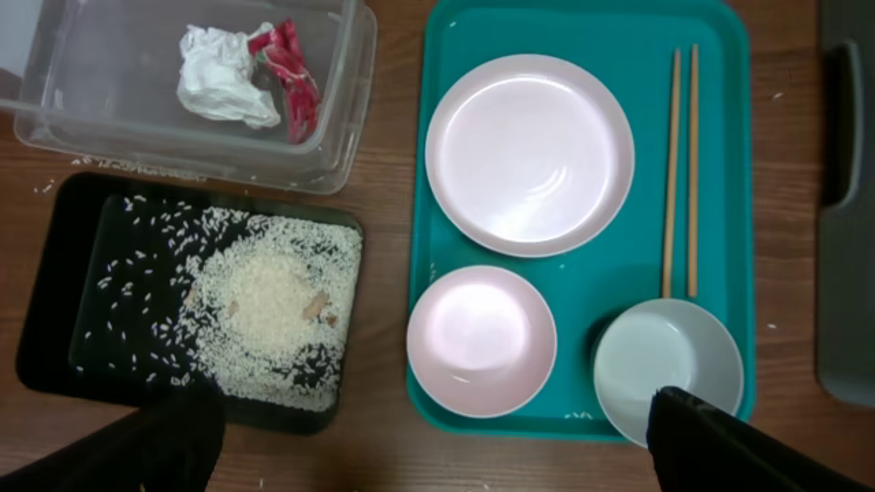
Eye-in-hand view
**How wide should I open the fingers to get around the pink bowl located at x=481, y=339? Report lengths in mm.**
120 mm

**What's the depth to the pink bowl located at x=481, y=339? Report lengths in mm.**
390 mm

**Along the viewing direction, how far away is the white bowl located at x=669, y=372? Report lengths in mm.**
391 mm

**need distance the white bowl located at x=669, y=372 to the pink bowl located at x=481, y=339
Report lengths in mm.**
169 mm

